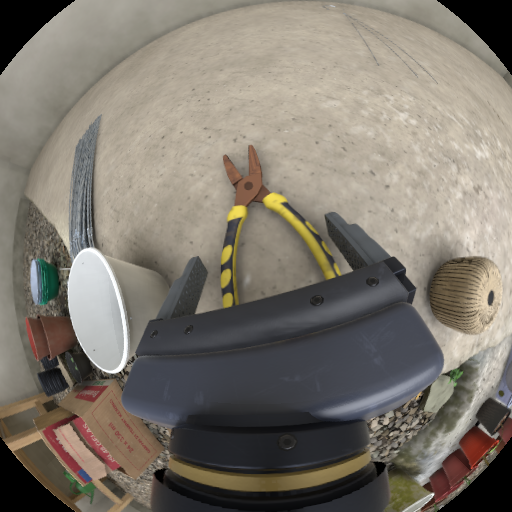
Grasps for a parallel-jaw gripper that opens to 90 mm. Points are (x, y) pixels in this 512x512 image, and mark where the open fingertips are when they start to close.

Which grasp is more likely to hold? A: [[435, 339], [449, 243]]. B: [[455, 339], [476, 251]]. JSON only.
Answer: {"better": "B", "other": "slips"}

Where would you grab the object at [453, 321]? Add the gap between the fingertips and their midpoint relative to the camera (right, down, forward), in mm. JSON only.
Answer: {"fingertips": [[456, 338], [471, 247]], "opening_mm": 90, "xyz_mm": [205, 36, 96]}

